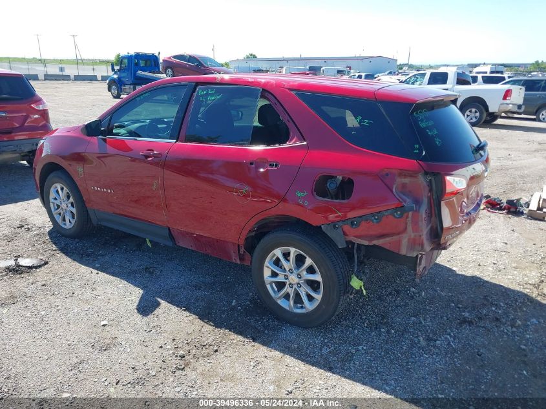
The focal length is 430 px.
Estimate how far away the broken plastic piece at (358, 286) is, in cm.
328.5
